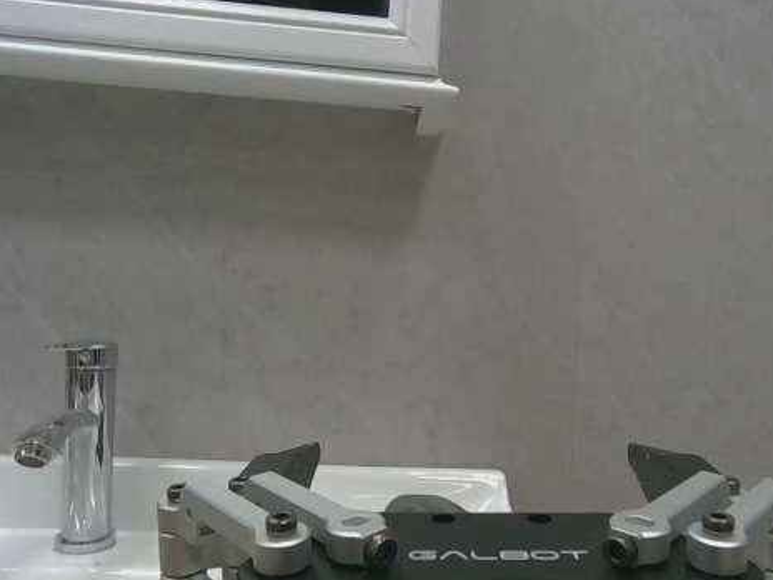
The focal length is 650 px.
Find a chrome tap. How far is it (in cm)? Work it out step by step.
Pixel: (79, 434)
Endpoints: (62, 550), (66, 344)
Size in pixels = √((66 − 62)² + (550 − 344)²) = 206 px
Physical size ≈ 19.0 cm
Depth = focal length × physical size / size in pixels = 650 × 19.0 / 206 = 60.0 cm
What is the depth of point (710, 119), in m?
0.748
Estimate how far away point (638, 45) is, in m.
0.742
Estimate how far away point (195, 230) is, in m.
0.679
